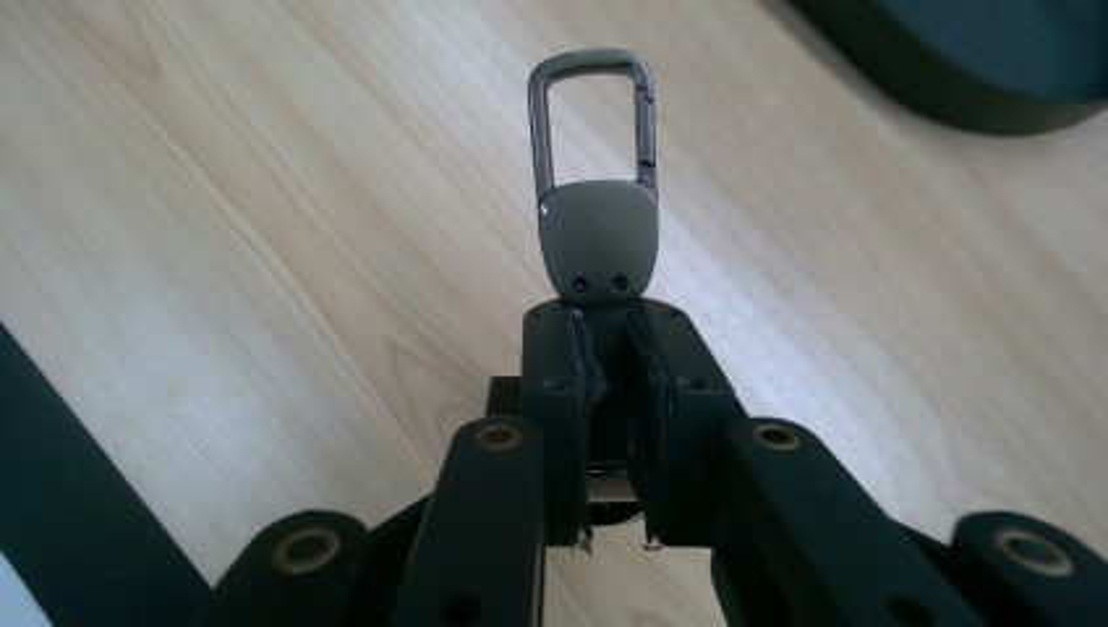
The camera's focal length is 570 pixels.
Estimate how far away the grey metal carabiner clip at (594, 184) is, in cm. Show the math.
Physical span ≈ 3.5 cm
Edge pixels: (588, 50), (601, 303)
Span in the image = √((601 - 588)² + (303 - 50)²) = 253 px
Distance = focal length × physical span / span in the image = 570 × 3.5 / 253 = 7.9 cm
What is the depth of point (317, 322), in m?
0.205
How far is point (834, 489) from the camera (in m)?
0.060
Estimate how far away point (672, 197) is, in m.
0.214
